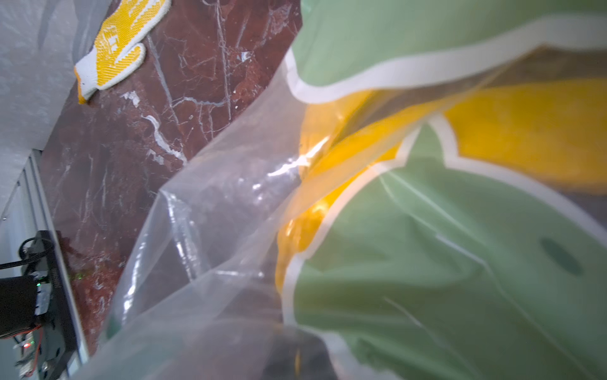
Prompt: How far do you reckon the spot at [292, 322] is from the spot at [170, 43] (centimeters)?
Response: 31.8cm.

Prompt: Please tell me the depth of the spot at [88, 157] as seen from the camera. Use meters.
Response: 0.315m.

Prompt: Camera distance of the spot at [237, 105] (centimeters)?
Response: 19.4cm.

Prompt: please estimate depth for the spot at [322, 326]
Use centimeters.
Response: 8.2cm.

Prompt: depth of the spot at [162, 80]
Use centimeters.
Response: 25.7cm.

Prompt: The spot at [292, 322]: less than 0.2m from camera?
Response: Yes.

